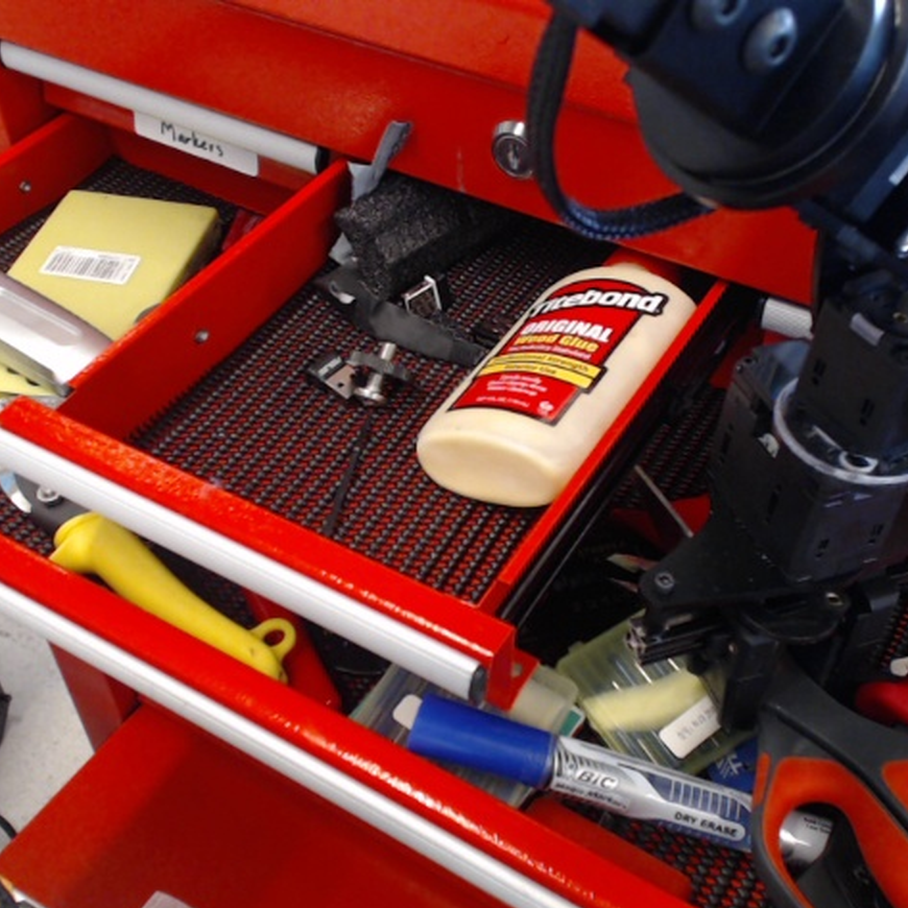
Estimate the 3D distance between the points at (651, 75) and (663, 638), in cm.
19.1
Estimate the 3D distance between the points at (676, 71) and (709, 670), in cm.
23.3
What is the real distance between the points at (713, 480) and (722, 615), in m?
0.04
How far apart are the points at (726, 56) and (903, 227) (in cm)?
6.8
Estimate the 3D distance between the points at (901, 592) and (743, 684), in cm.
5.1
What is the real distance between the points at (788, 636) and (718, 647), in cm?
5.4
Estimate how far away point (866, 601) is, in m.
0.32
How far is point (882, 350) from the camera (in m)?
0.25
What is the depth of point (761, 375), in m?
0.29
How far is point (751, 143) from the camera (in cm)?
16.7
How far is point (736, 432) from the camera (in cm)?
31.0
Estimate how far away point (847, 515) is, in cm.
28.7
